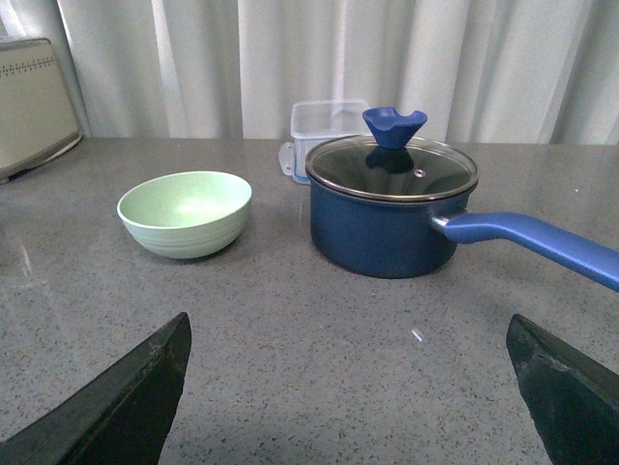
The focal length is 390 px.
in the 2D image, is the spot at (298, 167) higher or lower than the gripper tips higher
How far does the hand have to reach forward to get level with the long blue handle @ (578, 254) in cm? 12.8 centimetres
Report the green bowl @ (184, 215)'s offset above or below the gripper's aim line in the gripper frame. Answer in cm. down 13.5 centimetres
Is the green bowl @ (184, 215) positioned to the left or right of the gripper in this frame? left
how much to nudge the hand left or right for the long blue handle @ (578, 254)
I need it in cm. right 16.1 centimetres
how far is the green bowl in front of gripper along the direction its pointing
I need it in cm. 32.7 centimetres
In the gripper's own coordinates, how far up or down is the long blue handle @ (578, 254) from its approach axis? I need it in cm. down 6.0 centimetres
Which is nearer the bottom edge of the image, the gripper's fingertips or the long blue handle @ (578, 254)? the gripper's fingertips
